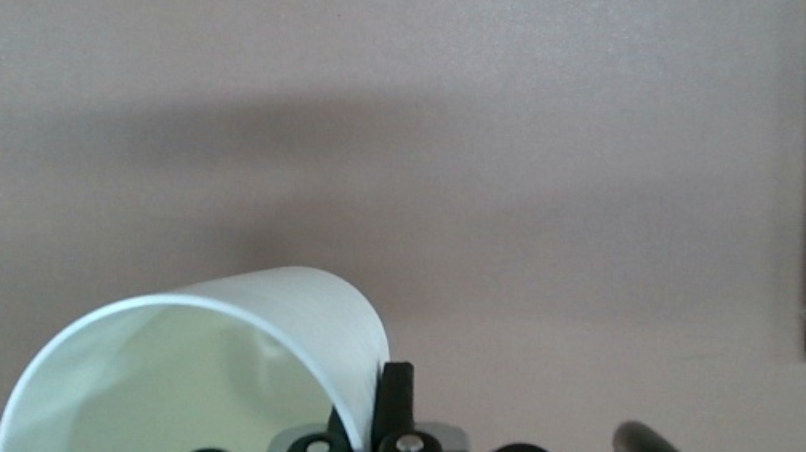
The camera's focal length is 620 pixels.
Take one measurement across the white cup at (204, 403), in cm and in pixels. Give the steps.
Actual span: about 7.6 cm
Opposite edges: (7, 406), (374, 402)
Span in pixels = sqrt((374 - 7)^2 + (406 - 402)^2) = 367 px
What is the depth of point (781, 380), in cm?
31.5
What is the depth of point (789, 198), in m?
0.301
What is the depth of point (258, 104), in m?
0.296
